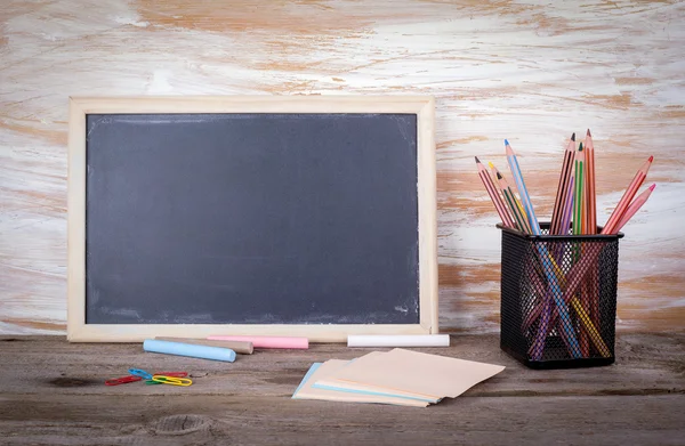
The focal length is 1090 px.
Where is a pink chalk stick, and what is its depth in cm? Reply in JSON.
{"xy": [267, 341], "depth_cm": 85.5}
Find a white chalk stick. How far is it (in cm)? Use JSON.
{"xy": [399, 340], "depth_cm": 85.3}
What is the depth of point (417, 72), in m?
0.912
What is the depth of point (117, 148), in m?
0.880
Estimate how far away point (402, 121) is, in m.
0.881
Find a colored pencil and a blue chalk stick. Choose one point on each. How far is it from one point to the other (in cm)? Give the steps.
Colored pencil: pixel (544, 258), depth ≈ 80.3 cm
Blue chalk stick: pixel (188, 350), depth ≈ 83.0 cm
Gap in the image plane ≈ 27.5 cm
Depth gap = 83.0 − 80.3 = 2.7 cm
Straight-line distance = √(gap in the image plane² + depth gap²) = √(27.5² + 2.7²) = 27.6 cm
